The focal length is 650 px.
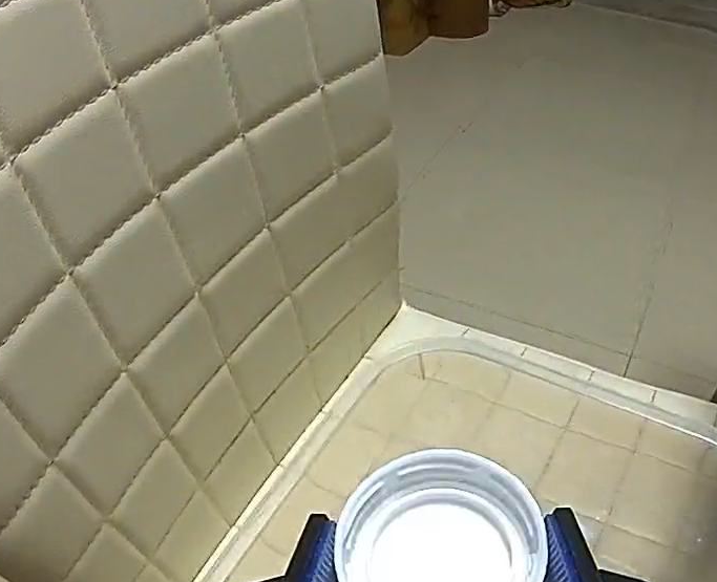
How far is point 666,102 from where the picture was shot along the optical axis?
1.735 m

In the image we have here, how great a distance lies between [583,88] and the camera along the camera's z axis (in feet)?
5.942

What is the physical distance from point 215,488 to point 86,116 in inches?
10.35

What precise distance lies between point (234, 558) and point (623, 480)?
0.289 meters

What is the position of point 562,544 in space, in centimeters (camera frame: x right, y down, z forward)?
(3.4, 4.3, 10.0)

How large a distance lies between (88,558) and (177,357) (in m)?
0.126

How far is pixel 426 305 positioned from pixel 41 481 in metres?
1.005

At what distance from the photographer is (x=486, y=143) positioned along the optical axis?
1.626 meters

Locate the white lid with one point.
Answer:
(438, 562)

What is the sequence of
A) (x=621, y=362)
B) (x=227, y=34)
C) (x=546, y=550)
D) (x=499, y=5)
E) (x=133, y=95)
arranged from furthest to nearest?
1. (x=499, y=5)
2. (x=621, y=362)
3. (x=227, y=34)
4. (x=133, y=95)
5. (x=546, y=550)

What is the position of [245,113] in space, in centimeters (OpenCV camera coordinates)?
(-6.3, -9.8, 34.3)

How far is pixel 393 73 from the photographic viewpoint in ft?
6.465

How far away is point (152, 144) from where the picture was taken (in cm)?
30.2

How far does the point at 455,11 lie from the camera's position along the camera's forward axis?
2078 mm

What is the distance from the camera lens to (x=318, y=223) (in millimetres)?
427

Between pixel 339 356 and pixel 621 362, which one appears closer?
pixel 339 356

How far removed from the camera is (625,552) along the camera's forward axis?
15.23 inches

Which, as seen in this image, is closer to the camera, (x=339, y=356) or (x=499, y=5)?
(x=339, y=356)
